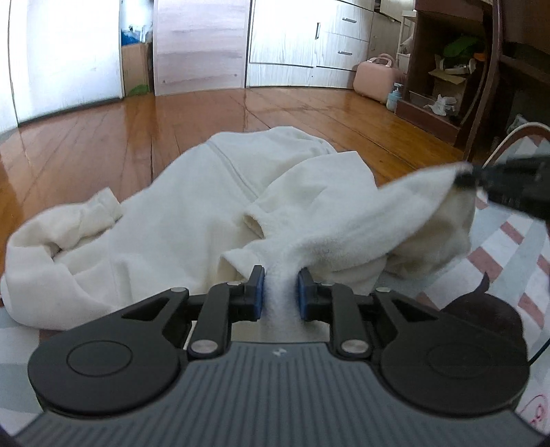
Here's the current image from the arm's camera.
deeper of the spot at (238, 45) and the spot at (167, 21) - The spot at (238, 45).
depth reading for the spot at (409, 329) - 0.067 metres.
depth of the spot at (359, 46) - 1.172 metres.
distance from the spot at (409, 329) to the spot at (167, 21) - 1.255 metres.
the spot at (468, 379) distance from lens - 0.043 metres.
